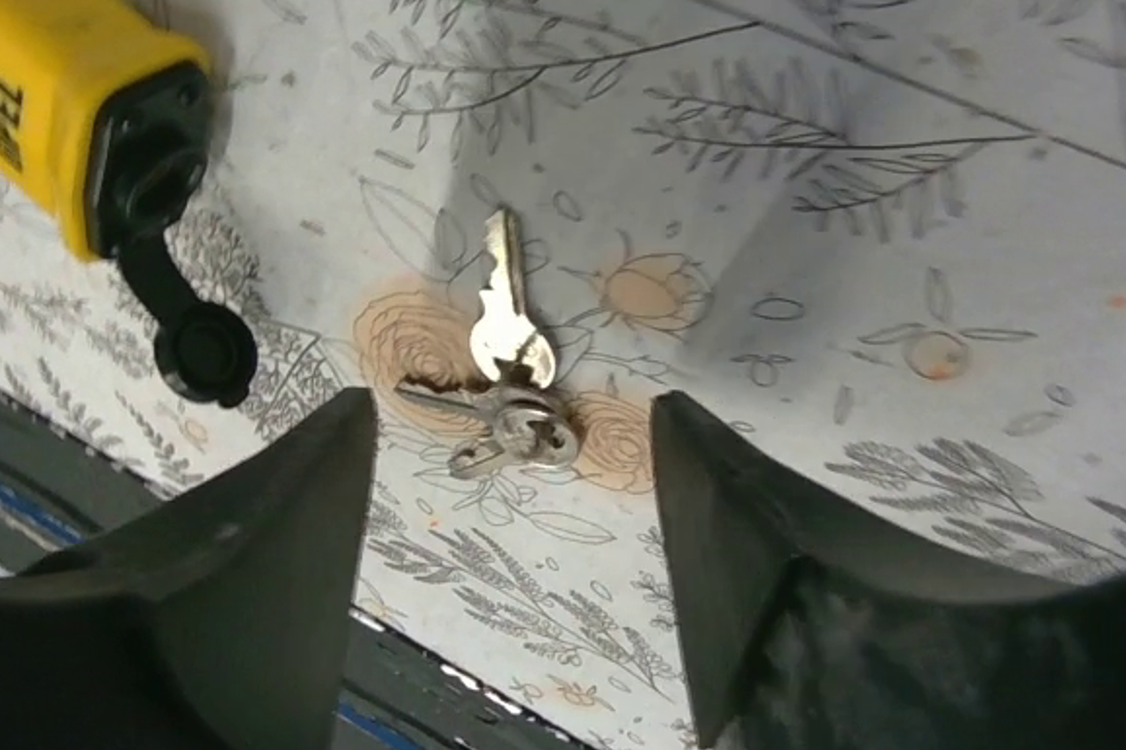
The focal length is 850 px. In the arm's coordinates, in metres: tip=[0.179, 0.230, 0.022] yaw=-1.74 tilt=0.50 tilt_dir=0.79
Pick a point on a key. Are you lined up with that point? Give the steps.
Key: at (513, 351)
Spot straight below the gripper: (557, 344)
Error right in the picture ≈ -0.010 m
Error up in the picture ≈ -0.004 m
Picture right, in the arm's axes = (cos(yaw), sin(yaw)) = (cos(-1.74), sin(-1.74)) = (-0.168, -0.986)
Picture up, in the arm's axes = (-sin(yaw), cos(yaw)) = (0.986, -0.168)
Move = error right × picture right + error up × picture up = -0.010 × (-0.168, -0.986) + (-0.004) × (0.986, -0.168) = (-0.002, 0.011) m
New position = tip + move = (0.179, 0.230) + (-0.002, 0.011) = (0.177, 0.241) m
Distance to move = √((-0.002)² + 0.011²) = 0.011 m
Lined up (within 0.02 m)? 0.011 < 0.02, so yes
